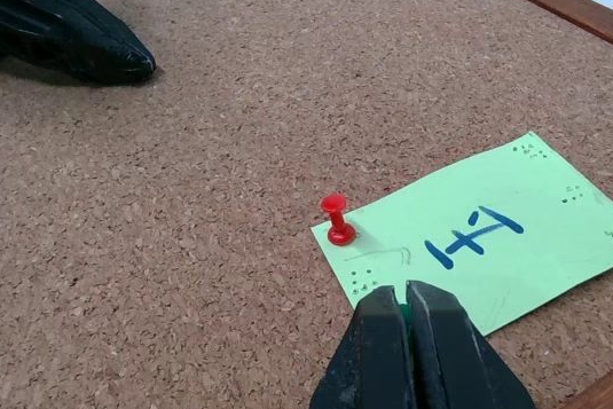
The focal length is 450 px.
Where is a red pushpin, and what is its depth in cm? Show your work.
Position in the image: (337, 220)
Edge pixels: (333, 194), (344, 244)
Size in the image = sqrt((344 - 333)**2 + (244 - 194)**2) = 51 px
Actual size ~ 1.4 cm
Depth = focal length * actual size / size in the image = 450 * 1.4 / 51 = 12.4 cm
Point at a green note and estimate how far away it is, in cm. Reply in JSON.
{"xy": [485, 246], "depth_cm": 12.1}
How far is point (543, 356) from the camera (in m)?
0.103
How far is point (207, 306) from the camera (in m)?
0.115
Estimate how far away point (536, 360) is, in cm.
10.2
